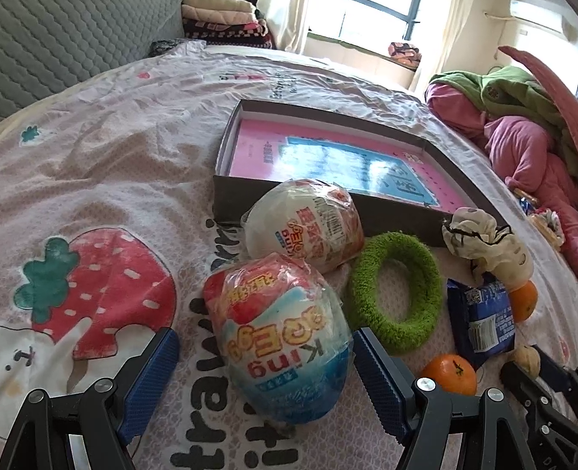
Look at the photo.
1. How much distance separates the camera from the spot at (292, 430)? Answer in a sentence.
The photo places the spot at (292, 430) at a depth of 9.1 cm.
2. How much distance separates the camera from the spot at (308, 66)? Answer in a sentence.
The photo places the spot at (308, 66) at a depth of 76.5 cm.
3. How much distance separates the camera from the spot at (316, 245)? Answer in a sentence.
The photo places the spot at (316, 245) at a depth of 12.7 cm.
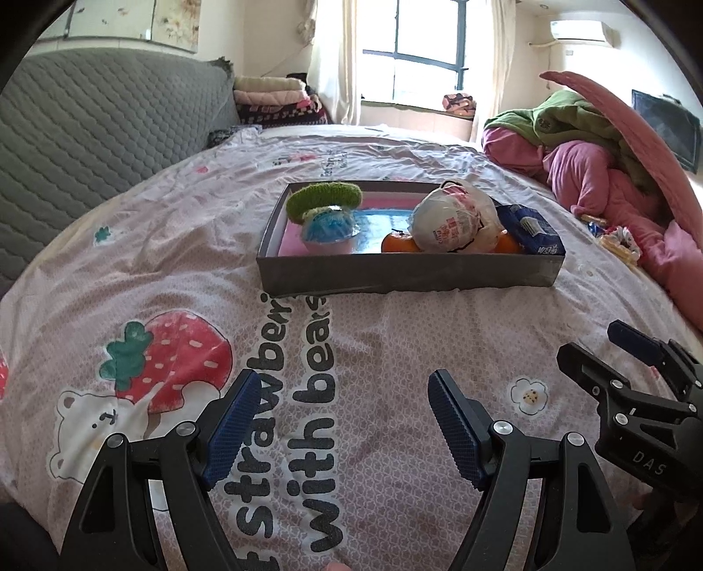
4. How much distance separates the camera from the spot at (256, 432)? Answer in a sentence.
The photo places the spot at (256, 432) at a depth of 12.3 cm.
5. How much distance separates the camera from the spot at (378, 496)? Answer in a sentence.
The photo places the spot at (378, 496) at a depth of 10.0 cm.
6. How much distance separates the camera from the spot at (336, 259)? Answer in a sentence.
The photo places the spot at (336, 259) at a depth of 19.6 cm.
